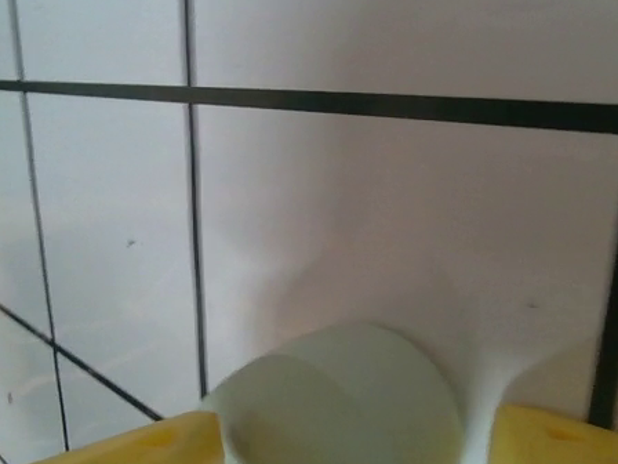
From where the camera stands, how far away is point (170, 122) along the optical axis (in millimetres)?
141

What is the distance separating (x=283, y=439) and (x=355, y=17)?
74 mm

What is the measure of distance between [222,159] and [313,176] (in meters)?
0.029

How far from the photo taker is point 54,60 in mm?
179

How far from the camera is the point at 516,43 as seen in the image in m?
0.078

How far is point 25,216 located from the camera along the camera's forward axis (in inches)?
8.65

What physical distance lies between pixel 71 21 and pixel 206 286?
0.299ft

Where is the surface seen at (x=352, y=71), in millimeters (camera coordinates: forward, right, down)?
(99, 8, -29)

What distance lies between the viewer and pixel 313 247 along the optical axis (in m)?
0.114

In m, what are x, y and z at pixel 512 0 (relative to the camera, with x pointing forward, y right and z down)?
(0.077, 0.030, -0.034)

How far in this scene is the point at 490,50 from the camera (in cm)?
8.1

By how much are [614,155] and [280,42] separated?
67 millimetres

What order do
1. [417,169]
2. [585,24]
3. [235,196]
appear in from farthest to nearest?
[235,196] → [417,169] → [585,24]

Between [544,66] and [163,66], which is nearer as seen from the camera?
[544,66]

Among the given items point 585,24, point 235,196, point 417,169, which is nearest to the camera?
point 585,24

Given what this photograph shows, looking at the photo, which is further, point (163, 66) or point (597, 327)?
point (163, 66)

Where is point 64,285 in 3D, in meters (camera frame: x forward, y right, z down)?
(0.206, -0.090, 0.020)

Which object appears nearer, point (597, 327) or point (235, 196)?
point (597, 327)

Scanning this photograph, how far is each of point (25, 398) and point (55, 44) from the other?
0.558 ft

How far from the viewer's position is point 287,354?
0.317ft

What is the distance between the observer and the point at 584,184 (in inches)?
2.94

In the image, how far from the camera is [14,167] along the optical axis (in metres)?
0.218
